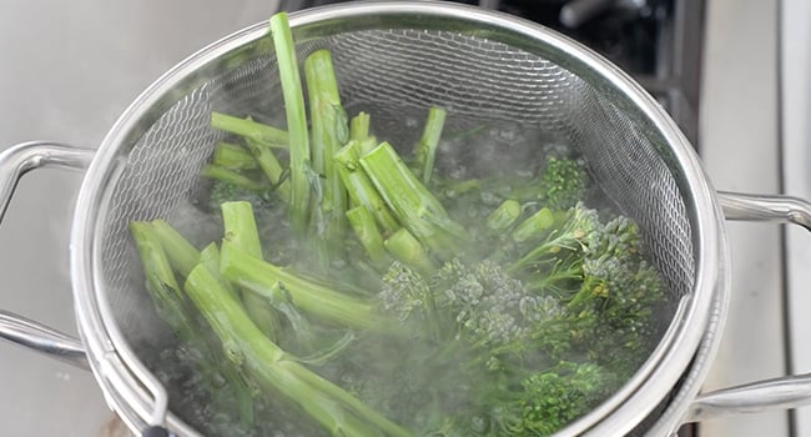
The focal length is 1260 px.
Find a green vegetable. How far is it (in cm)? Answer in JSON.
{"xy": [293, 122], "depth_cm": 47.9}
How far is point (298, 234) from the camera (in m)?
0.47
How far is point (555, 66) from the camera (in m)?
0.49
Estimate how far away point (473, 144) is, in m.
0.51
